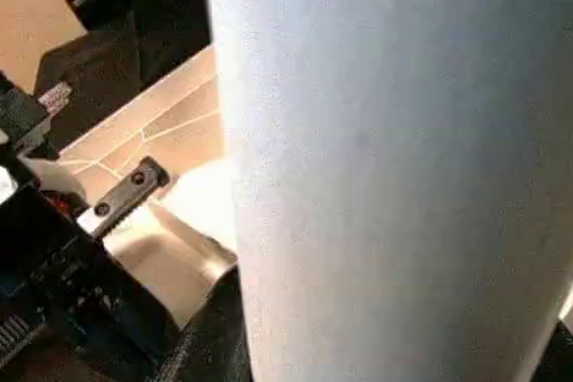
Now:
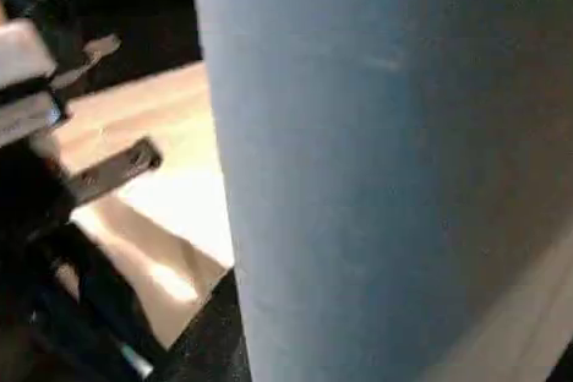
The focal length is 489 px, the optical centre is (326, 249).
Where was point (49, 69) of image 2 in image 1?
[0, 141]
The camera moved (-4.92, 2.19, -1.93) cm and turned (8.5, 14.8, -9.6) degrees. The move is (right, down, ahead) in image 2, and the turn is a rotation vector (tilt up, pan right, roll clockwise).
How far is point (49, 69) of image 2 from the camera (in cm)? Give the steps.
Same point in image 1: (0, 141)
Lens distortion: small
With the camera's turn undone = (0, 141) rotated by (-8.5, -14.8, 9.6) degrees = (-185, 124)
Parallax in x = -185 − 49 = -234 px
Pixels from centre = -185 − 326 = -511 px
Depth = (focal length × move right − pixels from centre × move ahead) ÷ parallax = (489 × (-4.92) − (-511) × (-1.93)) ÷ (-234) = (-2405.88 − 986.23) ÷ (-234) = -3392.11 ÷ (-234) = 14.5 cm
